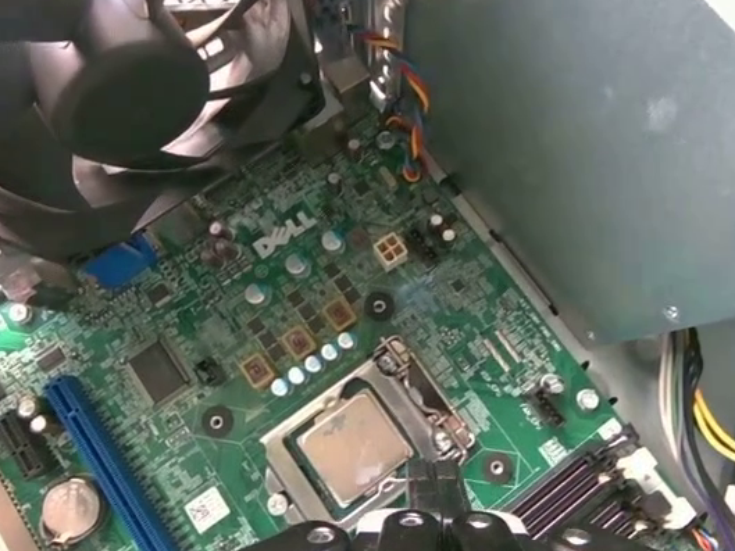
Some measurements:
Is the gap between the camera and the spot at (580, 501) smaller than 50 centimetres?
yes
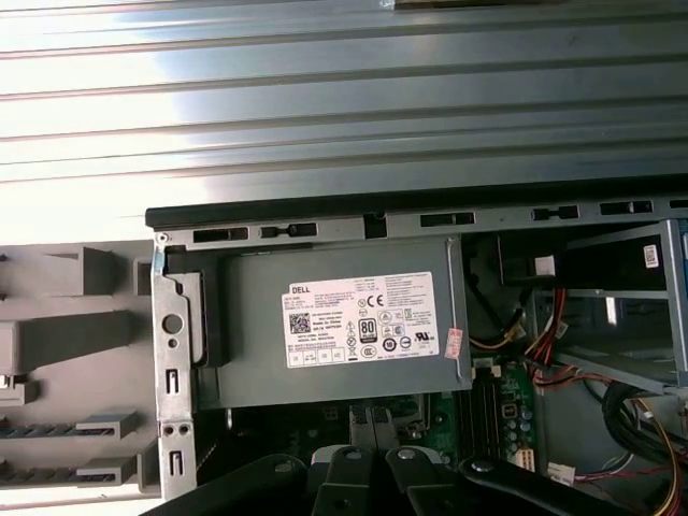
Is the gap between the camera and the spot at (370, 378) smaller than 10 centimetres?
no
